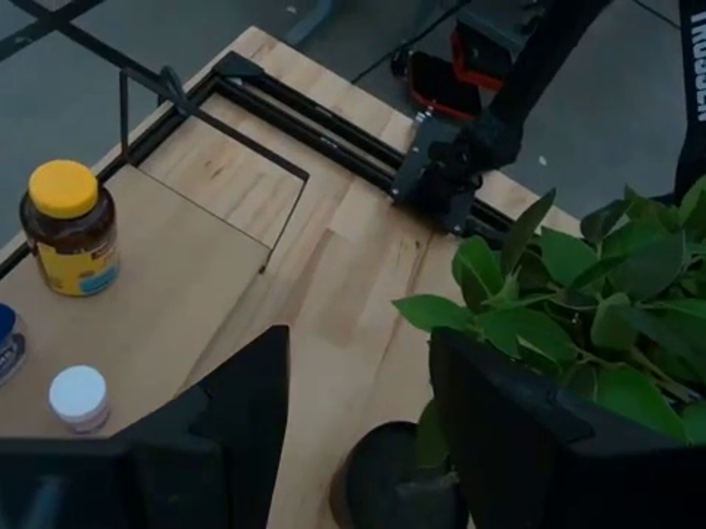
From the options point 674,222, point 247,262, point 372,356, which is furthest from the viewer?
point 372,356

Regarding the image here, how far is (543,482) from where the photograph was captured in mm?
65

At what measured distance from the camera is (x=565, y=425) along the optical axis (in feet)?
0.211

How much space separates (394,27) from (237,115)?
7.099ft

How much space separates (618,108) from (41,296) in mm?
3135

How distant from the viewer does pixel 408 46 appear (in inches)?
94.47

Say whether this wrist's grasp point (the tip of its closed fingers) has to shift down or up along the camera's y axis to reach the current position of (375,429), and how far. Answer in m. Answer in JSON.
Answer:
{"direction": "down", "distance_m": 0.132}

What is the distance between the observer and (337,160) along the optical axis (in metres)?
0.730

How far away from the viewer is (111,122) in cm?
161.3

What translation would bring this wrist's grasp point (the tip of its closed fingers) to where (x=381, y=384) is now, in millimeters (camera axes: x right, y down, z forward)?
(30, 123, 463)

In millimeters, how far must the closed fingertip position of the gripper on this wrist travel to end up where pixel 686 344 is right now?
150

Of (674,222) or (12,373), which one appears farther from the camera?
(12,373)

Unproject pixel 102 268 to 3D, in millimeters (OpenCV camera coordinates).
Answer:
(-229, 3, 420)

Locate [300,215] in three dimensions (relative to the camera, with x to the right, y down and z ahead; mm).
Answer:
(-73, -68, 653)

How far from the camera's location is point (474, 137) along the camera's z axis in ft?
2.031

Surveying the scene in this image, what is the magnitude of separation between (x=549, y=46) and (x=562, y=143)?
2112 millimetres

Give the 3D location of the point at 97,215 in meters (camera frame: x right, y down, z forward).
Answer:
(-0.208, -0.040, 0.374)

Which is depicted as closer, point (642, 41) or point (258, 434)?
point (258, 434)

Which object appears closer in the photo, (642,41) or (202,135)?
(202,135)

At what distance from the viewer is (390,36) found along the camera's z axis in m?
2.504

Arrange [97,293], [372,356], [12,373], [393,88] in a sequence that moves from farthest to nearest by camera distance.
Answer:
1. [393,88]
2. [372,356]
3. [97,293]
4. [12,373]

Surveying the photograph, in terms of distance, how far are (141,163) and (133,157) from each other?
21 millimetres

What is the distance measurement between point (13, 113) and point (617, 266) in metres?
1.839

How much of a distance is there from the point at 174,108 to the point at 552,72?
1.572 ft

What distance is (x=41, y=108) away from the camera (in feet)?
5.044

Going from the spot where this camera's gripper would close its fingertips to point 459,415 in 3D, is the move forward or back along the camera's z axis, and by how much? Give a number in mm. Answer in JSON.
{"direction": "back", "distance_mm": 19}

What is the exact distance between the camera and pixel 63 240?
0.364 metres
